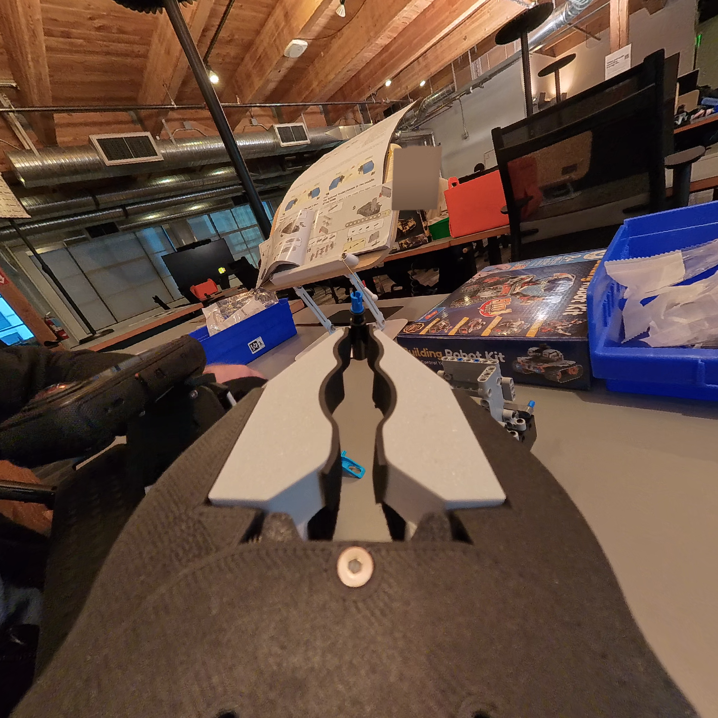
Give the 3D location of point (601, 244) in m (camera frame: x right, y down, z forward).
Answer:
(0.915, -0.433, 1.139)

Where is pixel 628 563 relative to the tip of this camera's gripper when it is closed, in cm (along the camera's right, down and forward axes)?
(15.1, 13.0, 1.7)

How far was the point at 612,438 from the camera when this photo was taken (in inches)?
9.54

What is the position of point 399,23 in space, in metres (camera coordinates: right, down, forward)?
(0.617, -5.095, 4.578)

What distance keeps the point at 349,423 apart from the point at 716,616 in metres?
0.303

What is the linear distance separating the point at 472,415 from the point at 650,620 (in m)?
0.170

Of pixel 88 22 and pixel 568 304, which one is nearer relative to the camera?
pixel 568 304

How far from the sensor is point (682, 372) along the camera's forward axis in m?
0.228

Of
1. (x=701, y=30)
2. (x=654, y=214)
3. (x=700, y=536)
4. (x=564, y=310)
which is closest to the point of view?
(x=700, y=536)

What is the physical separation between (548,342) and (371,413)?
0.210 meters

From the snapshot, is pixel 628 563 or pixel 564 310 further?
pixel 564 310

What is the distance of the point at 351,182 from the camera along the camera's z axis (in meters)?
0.555

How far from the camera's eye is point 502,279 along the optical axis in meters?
0.494

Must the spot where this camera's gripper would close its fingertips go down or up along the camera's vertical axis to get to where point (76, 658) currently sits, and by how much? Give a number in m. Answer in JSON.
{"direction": "down", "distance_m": 0.058}

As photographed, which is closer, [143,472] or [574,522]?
[574,522]

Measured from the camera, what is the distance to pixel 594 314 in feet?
0.847

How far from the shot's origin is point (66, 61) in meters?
3.153

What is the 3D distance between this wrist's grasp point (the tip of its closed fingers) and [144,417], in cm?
16.6

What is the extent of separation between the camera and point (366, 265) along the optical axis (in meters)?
0.488

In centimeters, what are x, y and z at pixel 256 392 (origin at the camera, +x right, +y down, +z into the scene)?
(-3.1, 1.0, 9.2)

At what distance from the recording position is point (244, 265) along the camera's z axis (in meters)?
2.856

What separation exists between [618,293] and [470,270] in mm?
1981

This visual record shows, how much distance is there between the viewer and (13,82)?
123.83 inches

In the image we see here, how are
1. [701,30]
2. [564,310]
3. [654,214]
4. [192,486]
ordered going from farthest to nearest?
[701,30] → [654,214] → [564,310] → [192,486]

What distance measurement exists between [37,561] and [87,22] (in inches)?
188.84

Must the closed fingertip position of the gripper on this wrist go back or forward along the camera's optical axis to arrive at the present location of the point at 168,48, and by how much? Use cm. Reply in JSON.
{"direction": "forward", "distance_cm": 302.5}

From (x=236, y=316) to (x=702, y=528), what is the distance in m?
0.875
